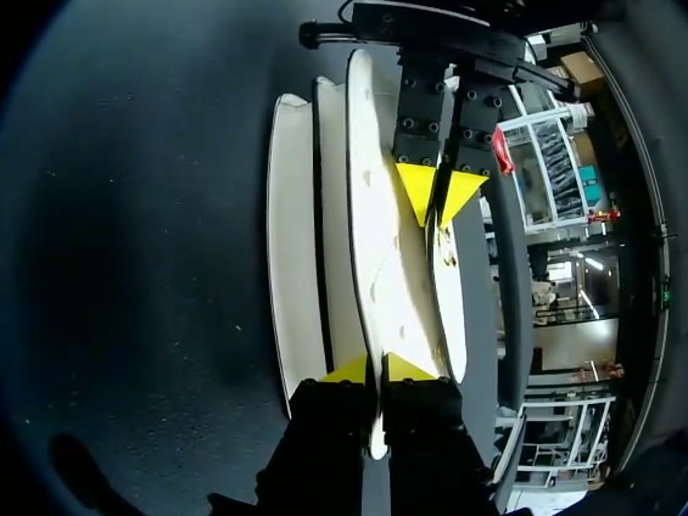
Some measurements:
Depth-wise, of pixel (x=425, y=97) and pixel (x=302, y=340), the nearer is pixel (x=425, y=97).
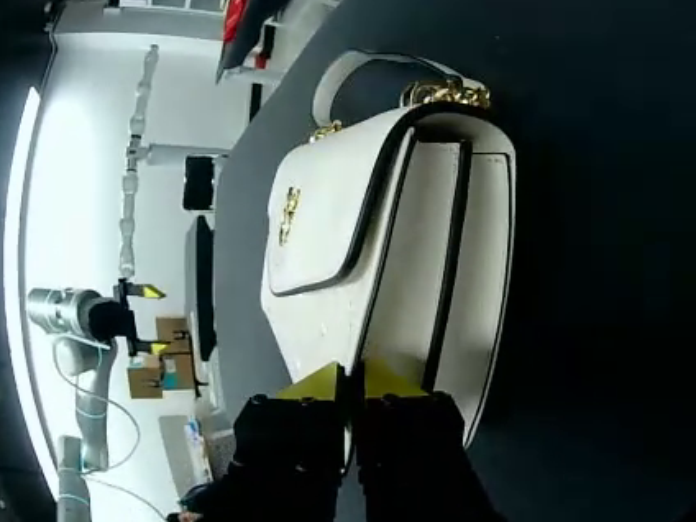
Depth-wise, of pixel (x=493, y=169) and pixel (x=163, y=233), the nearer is pixel (x=493, y=169).
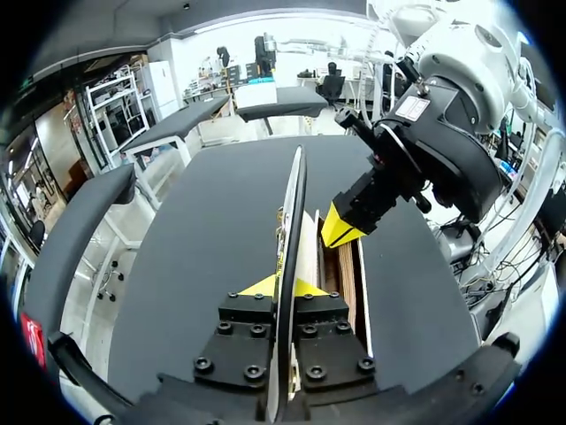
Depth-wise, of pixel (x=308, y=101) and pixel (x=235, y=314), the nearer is pixel (x=235, y=314).
